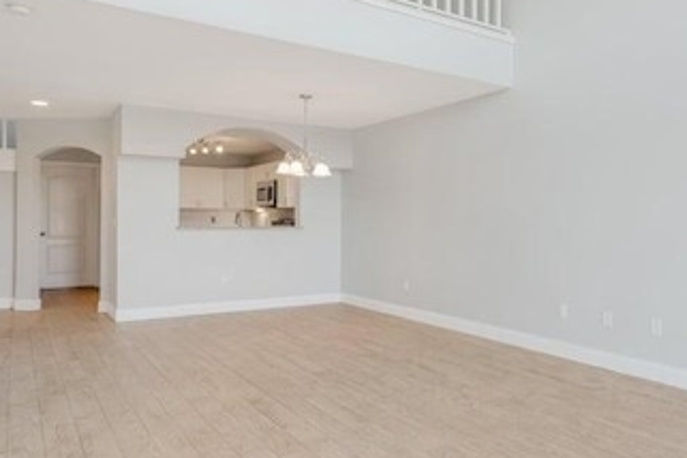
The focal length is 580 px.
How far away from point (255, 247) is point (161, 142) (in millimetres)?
1731

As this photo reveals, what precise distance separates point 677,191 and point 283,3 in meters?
2.97

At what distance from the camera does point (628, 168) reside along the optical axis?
4.09m

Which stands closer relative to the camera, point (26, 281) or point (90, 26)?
point (90, 26)

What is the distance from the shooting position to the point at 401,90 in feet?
17.5

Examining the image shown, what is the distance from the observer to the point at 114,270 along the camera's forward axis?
6981 mm

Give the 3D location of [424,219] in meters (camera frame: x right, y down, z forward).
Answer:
(0.94, -0.10, 6.34)

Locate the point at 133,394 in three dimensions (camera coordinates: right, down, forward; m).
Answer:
(-1.34, 1.09, 3.91)

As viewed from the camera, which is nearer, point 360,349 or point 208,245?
point 360,349

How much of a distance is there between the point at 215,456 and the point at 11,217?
6197mm

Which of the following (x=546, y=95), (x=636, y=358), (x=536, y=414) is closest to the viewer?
(x=536, y=414)

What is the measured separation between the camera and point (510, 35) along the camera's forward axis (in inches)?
201

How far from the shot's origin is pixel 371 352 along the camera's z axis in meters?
4.99

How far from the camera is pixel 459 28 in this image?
4783mm

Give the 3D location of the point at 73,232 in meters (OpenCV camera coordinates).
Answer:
(-4.29, 0.06, 9.90)

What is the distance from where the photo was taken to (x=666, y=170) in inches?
150

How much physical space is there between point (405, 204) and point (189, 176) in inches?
216

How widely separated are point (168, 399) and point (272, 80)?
8.97 ft

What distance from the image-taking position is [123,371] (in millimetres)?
4519

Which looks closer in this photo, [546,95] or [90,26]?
[90,26]

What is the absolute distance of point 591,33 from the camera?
4364 millimetres

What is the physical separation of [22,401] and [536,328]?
384 centimetres

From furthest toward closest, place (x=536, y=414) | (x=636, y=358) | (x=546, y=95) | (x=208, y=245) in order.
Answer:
(x=208, y=245)
(x=546, y=95)
(x=636, y=358)
(x=536, y=414)
